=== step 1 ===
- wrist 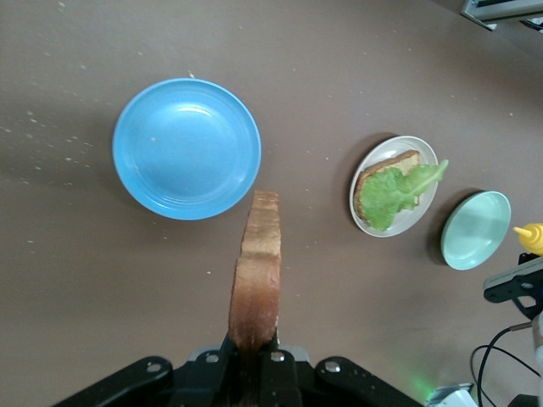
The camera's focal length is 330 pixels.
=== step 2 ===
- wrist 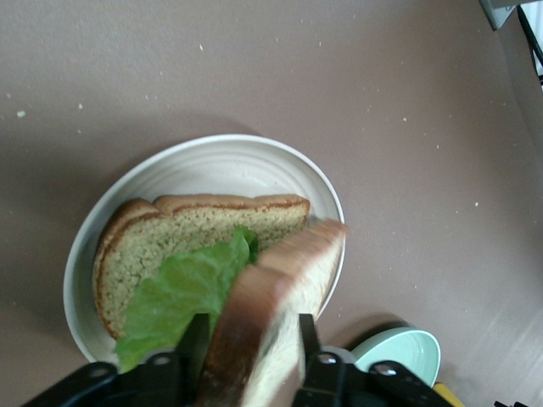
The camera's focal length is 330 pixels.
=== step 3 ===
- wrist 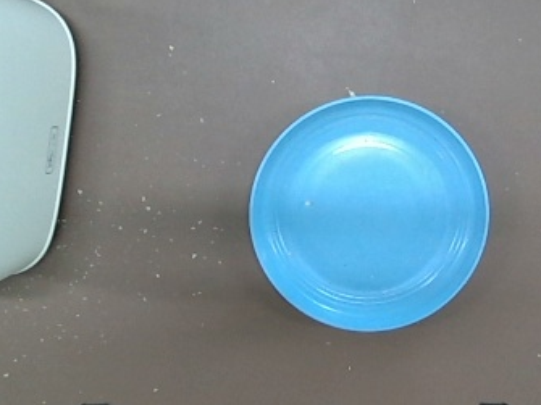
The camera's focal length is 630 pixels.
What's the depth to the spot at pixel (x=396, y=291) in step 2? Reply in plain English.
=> 37.1 centimetres.
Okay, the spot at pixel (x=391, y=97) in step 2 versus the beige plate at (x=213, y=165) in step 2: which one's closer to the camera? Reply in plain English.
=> Pretty sure it's the beige plate at (x=213, y=165) in step 2.
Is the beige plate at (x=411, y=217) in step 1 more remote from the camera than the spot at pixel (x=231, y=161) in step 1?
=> Yes
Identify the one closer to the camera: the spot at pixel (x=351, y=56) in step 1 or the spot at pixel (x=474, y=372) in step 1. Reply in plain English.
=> It's the spot at pixel (x=351, y=56) in step 1.
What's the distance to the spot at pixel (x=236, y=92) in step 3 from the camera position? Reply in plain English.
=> That's 52.9 centimetres.
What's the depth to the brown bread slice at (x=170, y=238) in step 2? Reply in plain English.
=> Roughly 19.7 centimetres.
